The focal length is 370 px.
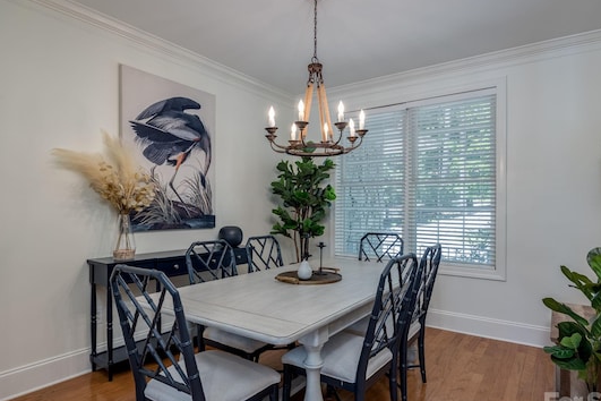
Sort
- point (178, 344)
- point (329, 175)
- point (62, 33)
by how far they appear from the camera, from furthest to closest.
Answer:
1. point (329, 175)
2. point (62, 33)
3. point (178, 344)

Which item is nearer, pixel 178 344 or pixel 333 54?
pixel 178 344

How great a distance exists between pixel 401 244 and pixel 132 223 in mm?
2495

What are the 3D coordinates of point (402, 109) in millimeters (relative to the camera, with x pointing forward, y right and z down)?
(4103, 1128, -1002)

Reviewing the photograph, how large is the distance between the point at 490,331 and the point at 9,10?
4575 millimetres

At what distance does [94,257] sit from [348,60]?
289 centimetres

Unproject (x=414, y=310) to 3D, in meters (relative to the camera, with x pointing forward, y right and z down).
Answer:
(2.34, 0.74, 0.72)

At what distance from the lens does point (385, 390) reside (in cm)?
242

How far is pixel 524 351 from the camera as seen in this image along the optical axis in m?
3.11

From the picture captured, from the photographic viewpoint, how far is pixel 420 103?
3970mm

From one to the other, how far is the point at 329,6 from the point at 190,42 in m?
1.33

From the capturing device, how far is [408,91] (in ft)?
13.3

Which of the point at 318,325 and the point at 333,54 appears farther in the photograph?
the point at 333,54

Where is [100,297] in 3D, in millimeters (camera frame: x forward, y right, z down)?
(2807, -1559, 756)

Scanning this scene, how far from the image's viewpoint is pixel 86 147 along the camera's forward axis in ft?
9.02

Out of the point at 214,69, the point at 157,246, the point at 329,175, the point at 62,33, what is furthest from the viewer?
the point at 329,175

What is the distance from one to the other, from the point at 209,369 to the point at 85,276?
5.35 feet

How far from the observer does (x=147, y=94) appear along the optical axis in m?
3.15

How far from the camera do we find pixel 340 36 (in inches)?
125

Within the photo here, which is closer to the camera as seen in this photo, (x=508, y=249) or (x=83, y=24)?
(x=83, y=24)

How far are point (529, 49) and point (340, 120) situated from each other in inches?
89.5

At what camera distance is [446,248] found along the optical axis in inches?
149

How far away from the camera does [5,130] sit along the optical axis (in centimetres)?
235
